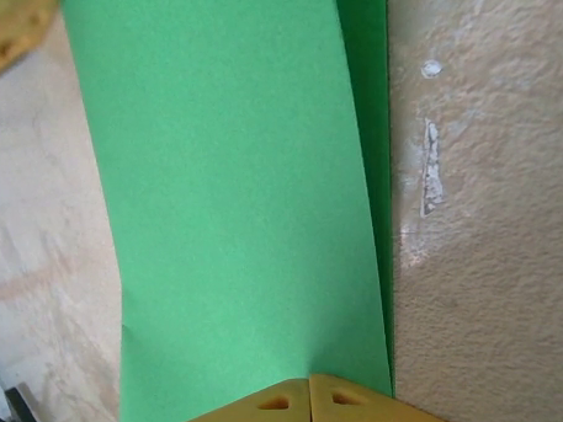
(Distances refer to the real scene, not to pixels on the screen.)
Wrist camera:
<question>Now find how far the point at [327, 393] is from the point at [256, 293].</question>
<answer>0.024 meters</answer>
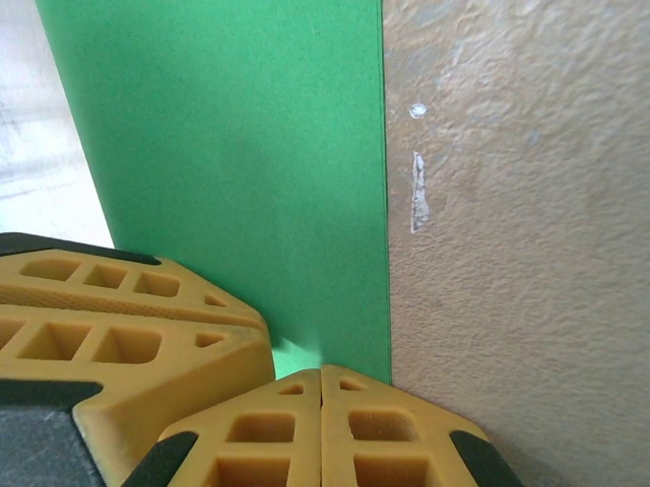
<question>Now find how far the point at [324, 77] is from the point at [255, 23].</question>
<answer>0.018 meters</answer>
